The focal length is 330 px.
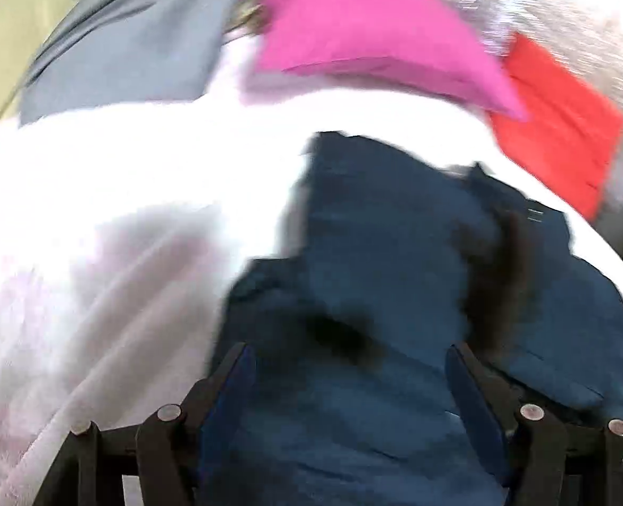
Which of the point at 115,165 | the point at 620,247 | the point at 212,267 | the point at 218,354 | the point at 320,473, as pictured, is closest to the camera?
the point at 320,473

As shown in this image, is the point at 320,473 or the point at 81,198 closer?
the point at 320,473

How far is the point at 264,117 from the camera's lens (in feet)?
1.20

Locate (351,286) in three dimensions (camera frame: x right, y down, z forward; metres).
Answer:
(0.025, 0.022, 0.206)

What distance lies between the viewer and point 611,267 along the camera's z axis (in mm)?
469

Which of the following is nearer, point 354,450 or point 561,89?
point 354,450

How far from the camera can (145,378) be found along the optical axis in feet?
0.52

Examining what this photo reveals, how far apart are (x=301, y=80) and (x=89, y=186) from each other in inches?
11.73

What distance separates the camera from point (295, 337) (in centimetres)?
18.8

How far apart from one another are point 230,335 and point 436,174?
263 millimetres

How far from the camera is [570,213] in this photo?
51.7 centimetres

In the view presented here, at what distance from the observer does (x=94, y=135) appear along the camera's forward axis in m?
0.27

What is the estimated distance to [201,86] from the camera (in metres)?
0.34

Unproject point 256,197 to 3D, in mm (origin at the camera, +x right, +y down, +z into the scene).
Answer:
(-46, -45, 262)

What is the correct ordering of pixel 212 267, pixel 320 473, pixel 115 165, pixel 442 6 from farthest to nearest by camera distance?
pixel 442 6
pixel 115 165
pixel 212 267
pixel 320 473

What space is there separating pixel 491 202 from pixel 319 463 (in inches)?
12.69

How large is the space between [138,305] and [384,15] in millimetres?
362

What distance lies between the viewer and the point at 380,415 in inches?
6.68

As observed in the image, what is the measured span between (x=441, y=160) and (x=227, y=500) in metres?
0.43

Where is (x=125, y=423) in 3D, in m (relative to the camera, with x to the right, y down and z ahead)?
(-0.106, 0.091, 0.140)

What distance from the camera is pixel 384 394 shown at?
0.588 feet

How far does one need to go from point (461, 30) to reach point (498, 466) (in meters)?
0.48
